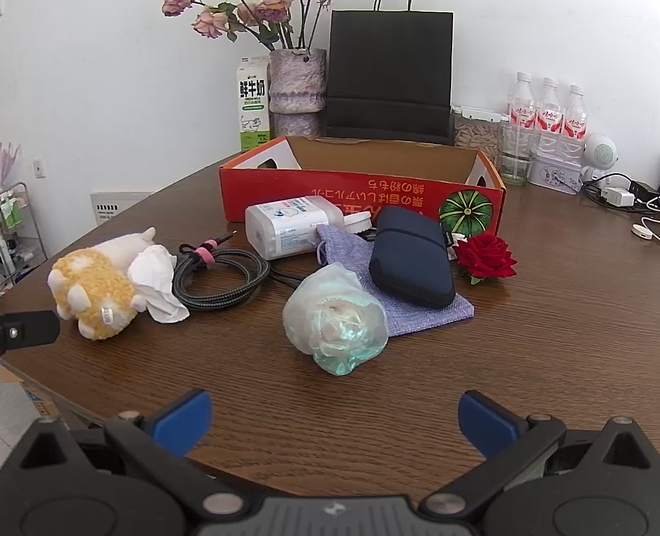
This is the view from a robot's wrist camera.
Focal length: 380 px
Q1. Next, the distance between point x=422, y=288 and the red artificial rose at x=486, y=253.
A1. 8.9 cm

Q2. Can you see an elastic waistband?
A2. No

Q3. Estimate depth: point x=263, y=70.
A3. 77.0 cm

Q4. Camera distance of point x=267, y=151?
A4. 55.2 cm

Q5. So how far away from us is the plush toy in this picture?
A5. 24.4 cm

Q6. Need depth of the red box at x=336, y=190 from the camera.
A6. 41.0 cm

